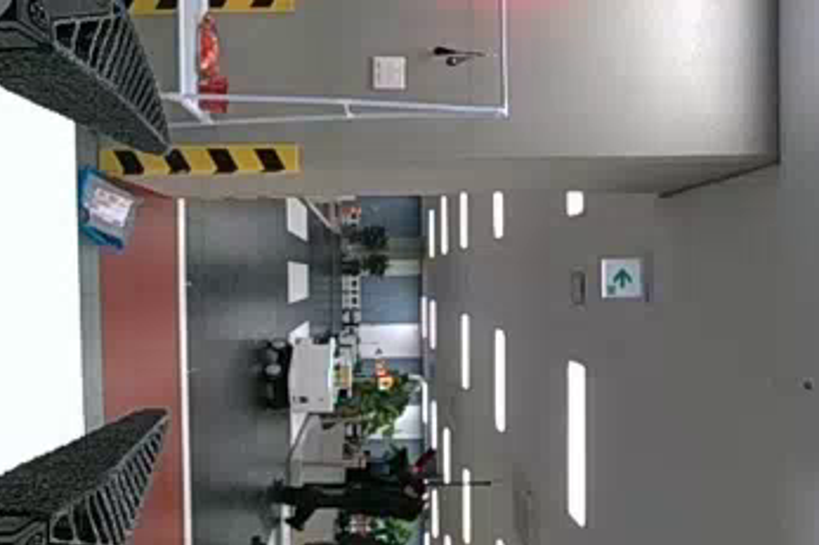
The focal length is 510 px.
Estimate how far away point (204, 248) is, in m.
3.368
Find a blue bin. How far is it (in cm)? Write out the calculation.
Pixel: (107, 211)
Endpoints: (107, 180), (107, 246)
Span in pixels = 246 - 180 = 66 px
Real span ≈ 25.3 cm
Distance from the camera = focal length × real span / span in pixels = 510 × 25.3 / 66 = 195.5 cm
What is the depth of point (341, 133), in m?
1.996
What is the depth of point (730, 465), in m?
2.301
